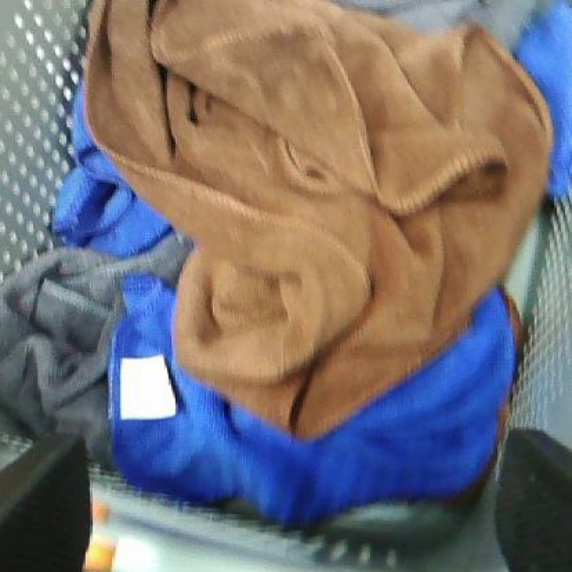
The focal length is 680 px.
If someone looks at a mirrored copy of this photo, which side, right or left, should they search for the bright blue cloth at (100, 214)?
right
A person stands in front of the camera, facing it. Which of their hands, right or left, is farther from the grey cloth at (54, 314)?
left
